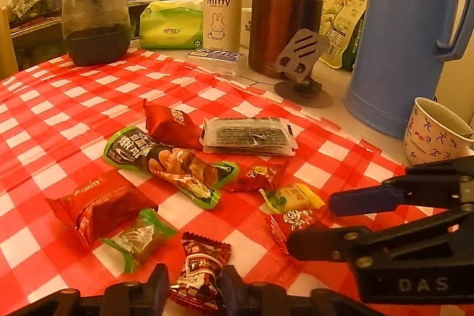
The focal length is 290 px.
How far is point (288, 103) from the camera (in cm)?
34.0
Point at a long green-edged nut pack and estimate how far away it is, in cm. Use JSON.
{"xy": [166, 164], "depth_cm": 22.0}
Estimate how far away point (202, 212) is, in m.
0.21
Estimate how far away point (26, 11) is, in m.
0.78
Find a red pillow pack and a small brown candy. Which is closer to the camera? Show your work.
Red pillow pack: at (171, 123), depth ≈ 24.8 cm
Small brown candy: at (200, 278), depth ≈ 14.9 cm
Compare the depths: 14.9 < 24.8
Closer: small brown candy
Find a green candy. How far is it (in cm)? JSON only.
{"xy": [142, 237], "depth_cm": 17.9}
